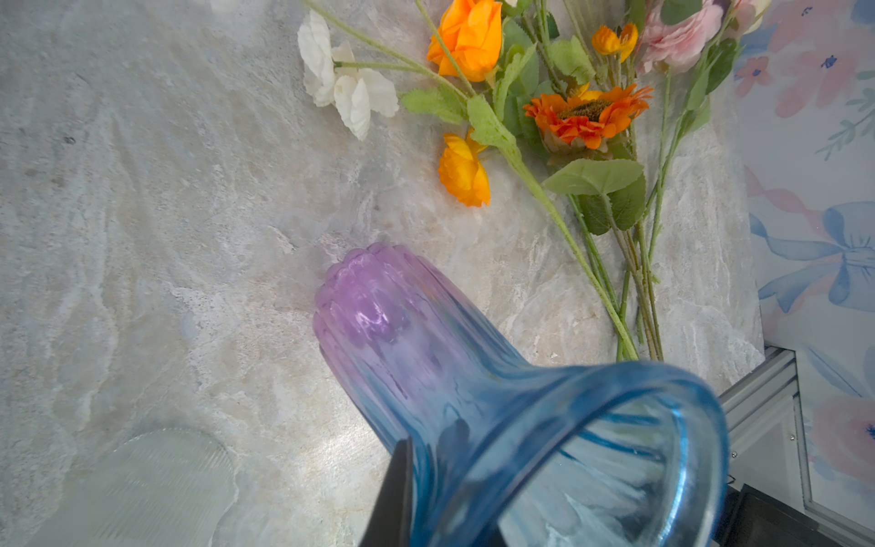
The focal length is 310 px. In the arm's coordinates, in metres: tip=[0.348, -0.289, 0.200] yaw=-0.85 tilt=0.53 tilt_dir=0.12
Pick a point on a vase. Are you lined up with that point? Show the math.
Vase: pixel (639, 464)
Going straight down, the gripper lands at: (427, 457)
Offset right in the picture ≈ 0.065 m
Offset up in the picture ≈ -0.004 m
Picture right, in the arm's axes = (cos(yaw), sin(yaw)) = (cos(-0.85), sin(-0.85)) = (0.660, -0.751)
Picture up, in the arm's axes = (-sin(yaw), cos(yaw)) = (0.751, 0.660)
Move = offset right × picture right + offset up × picture up = 0.065 × (0.660, -0.751) + (-0.004) × (0.751, 0.660) = (0.040, -0.051) m
Goal = tip + move = (0.348, -0.289) + (0.040, -0.051) = (0.388, -0.340) m
Distance to move = √(0.040² + (-0.051)²) = 0.065 m
Lined up (within 0.02 m)? 0.065 ≥ 0.02, so no
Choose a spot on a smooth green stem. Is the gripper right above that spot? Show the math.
Smooth green stem: pixel (512, 154)
Going straight down, the gripper lands at: (427, 457)
Offset right in the picture ≈ 0.131 m
Offset up in the picture ≈ 0.150 m
Picture right, in the arm's axes = (cos(yaw), sin(yaw)) = (cos(-0.85), sin(-0.85)) = (0.660, -0.751)
Picture up, in the arm's axes = (-sin(yaw), cos(yaw)) = (0.751, 0.660)
Move = offset right × picture right + offset up × picture up = 0.131 × (0.660, -0.751) + 0.150 × (0.751, 0.660) = (0.199, 0.001) m
Goal = tip + move = (0.348, -0.289) + (0.199, 0.001) = (0.547, -0.288) m
Distance to move = √(0.199² + 0.001²) = 0.199 m
Lined up (within 0.02 m)? 0.199 ≥ 0.02, so no
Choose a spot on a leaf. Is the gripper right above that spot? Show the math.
Leaf: pixel (588, 177)
Going straight down, the gripper lands at: (427, 457)
Offset right in the picture ≈ 0.189 m
Offset up in the picture ≈ 0.128 m
Picture right, in the arm's axes = (cos(yaw), sin(yaw)) = (cos(-0.85), sin(-0.85)) = (0.660, -0.751)
Picture up, in the arm's axes = (-sin(yaw), cos(yaw)) = (0.751, 0.660)
Move = offset right × picture right + offset up × picture up = 0.189 × (0.660, -0.751) + 0.128 × (0.751, 0.660) = (0.221, -0.057) m
Goal = tip + move = (0.348, -0.289) + (0.221, -0.057) = (0.569, -0.346) m
Distance to move = √(0.221² + (-0.057)²) = 0.228 m
Lined up (within 0.02 m)? 0.228 ≥ 0.02, so no
